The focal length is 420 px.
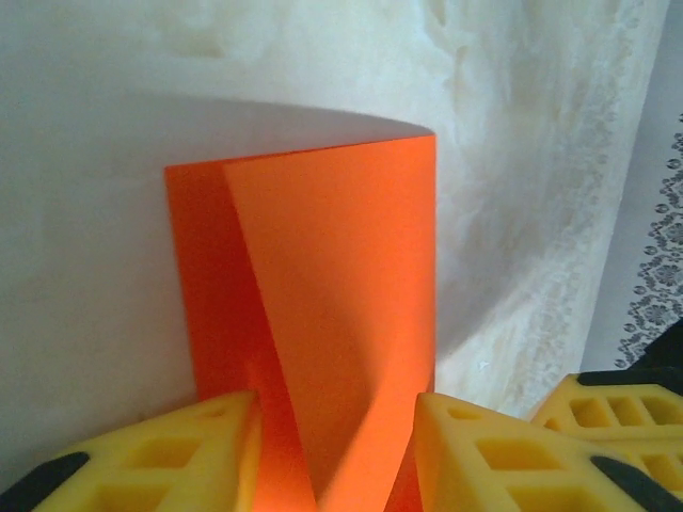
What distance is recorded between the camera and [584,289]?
1.558ft

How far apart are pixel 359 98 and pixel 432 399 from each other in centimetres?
7.5

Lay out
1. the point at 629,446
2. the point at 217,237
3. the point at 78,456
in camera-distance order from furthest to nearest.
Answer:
the point at 629,446 > the point at 217,237 > the point at 78,456

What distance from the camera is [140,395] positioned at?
0.262 ft

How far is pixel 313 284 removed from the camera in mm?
99

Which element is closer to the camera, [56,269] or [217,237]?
[56,269]

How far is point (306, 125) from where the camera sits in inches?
3.82

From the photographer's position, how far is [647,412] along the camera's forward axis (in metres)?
0.141

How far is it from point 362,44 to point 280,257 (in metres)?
0.059

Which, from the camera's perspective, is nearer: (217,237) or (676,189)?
(217,237)

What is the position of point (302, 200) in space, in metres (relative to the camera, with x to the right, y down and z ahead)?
(-0.007, -0.013, 0.093)

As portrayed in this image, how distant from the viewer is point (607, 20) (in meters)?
0.287

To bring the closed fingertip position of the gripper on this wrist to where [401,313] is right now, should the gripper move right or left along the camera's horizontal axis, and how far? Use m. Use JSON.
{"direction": "right", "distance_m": 0.022}

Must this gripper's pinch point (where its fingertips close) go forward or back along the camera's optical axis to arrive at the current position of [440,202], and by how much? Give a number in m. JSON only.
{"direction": "forward", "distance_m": 0.063}

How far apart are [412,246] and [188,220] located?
0.081m

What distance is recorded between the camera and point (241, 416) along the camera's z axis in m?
0.078

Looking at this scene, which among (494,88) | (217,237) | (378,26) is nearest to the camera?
(217,237)

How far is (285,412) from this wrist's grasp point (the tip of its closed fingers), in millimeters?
21

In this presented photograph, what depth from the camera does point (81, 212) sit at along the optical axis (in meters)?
0.065

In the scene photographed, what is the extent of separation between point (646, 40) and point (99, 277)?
0.555m

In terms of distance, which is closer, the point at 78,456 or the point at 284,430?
the point at 78,456

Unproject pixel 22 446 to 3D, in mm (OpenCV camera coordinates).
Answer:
(-50, 30, 66)

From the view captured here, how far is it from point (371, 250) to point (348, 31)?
5.6cm

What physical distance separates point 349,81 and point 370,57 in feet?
0.036

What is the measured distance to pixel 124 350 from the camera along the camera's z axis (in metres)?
0.076

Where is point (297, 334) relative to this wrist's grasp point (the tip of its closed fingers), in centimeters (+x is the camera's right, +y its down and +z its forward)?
(-0.9, -1.7, 0.2)

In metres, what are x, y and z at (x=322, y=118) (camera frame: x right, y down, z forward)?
(-0.003, -0.034, 0.101)
